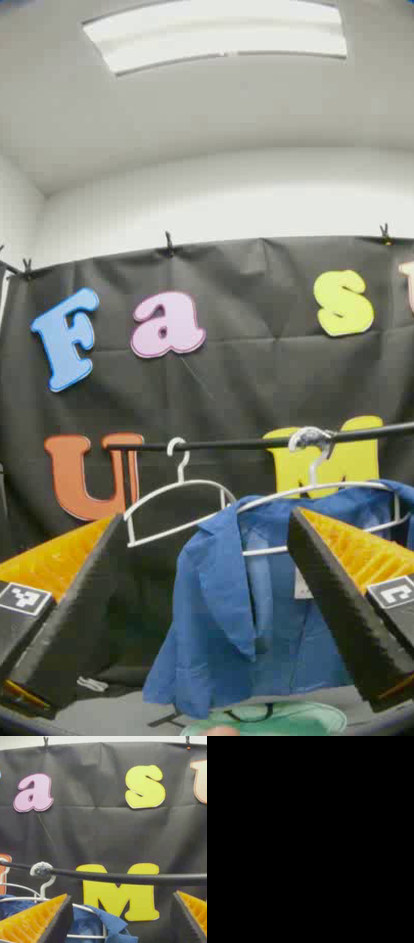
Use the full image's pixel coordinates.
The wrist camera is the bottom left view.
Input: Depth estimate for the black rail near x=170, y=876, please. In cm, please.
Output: About 25.2 centimeters from the camera.
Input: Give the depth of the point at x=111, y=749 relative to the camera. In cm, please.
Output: Estimated at 99.0 centimeters.
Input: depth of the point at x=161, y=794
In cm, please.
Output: Approximately 89.4 centimeters.
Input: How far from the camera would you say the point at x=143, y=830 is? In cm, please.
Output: Its depth is about 86.6 centimeters.
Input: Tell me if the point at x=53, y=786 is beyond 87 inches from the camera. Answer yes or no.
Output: No.
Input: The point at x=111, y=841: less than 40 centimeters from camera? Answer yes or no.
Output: No.
